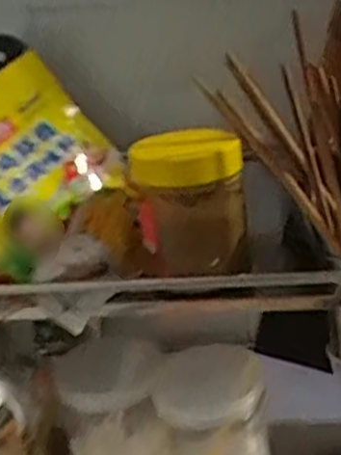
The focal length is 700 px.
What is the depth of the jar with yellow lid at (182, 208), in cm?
51.0
